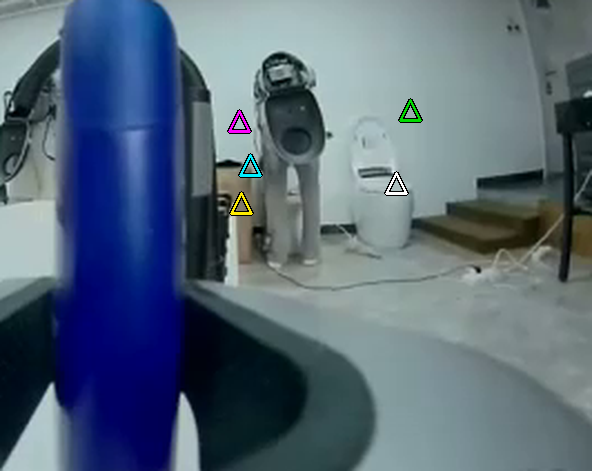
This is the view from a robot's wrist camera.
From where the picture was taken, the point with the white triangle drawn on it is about 9 ft away.
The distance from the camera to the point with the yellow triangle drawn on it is 8 ft.
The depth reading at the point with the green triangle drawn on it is 10 ft.
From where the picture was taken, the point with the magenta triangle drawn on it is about 9 ft away.
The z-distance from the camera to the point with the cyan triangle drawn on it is 10 ft.
